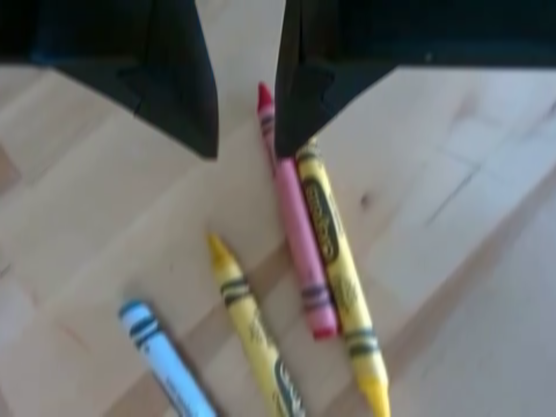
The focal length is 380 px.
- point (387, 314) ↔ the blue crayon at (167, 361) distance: 66 millimeters.
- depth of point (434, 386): 101 millimeters.
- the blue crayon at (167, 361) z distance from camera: 110 millimeters.
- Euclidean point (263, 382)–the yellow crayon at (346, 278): 37 millimeters.
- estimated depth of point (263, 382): 104 millimeters.
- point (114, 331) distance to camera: 122 millimeters.
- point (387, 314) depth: 109 millimeters.
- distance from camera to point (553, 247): 108 millimeters.
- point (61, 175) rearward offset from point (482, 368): 47 millimeters.
